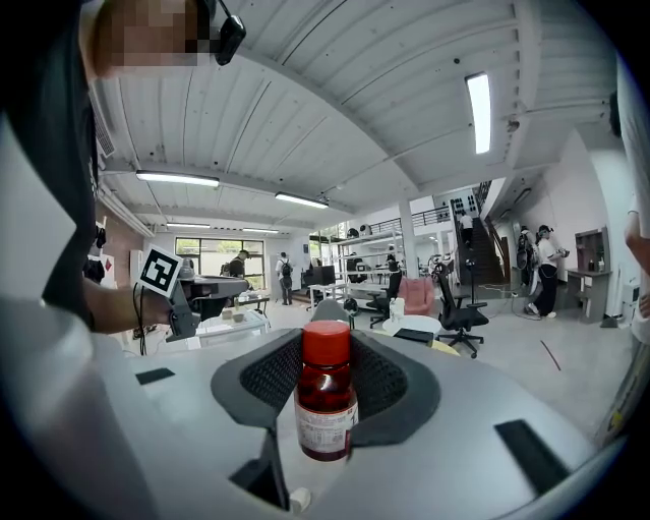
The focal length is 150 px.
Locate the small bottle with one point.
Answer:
(327, 402)

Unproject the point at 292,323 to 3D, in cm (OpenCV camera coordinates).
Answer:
(-77.1, 150.0, 348.1)

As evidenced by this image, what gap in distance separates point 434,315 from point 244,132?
4441 mm

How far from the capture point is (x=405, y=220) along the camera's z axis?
10.773 feet

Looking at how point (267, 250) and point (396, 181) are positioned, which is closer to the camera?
point (396, 181)

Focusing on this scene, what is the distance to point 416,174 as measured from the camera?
255.9 centimetres

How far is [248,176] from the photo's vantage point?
2.440 metres

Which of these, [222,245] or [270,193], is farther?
[222,245]

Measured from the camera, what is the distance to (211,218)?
362.4 cm

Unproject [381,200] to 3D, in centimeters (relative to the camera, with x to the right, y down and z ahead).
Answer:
(149.3, -154.3, 374.5)

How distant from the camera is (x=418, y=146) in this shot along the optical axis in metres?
1.568

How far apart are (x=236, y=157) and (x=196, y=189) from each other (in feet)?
4.799

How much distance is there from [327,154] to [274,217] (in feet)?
10.373

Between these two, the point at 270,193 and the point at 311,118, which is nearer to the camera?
the point at 311,118

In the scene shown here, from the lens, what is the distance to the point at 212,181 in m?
1.790

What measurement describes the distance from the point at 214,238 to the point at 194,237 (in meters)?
0.763

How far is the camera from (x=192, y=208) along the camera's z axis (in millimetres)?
3271

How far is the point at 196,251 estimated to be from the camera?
491.9 cm
